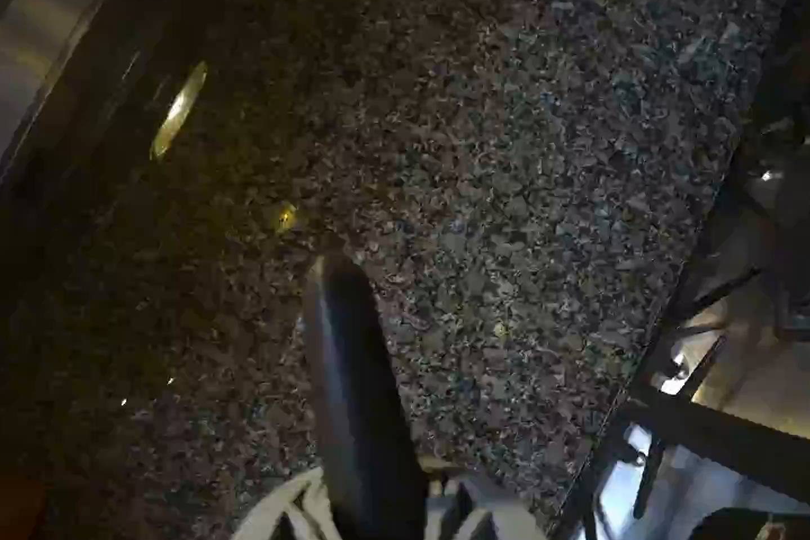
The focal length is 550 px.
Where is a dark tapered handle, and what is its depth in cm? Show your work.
Location: (363, 436)
Endpoints: (320, 455), (409, 430)
Apparent size = sqrt((409 - 320)^2 + (455 - 430)^2) = 92 px
True size: about 1.8 cm
Depth = focal length * true size / apparent size = 550 * 1.8 / 92 = 10.8 cm
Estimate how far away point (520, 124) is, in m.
0.534
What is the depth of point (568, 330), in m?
0.539
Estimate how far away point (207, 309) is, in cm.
51.1
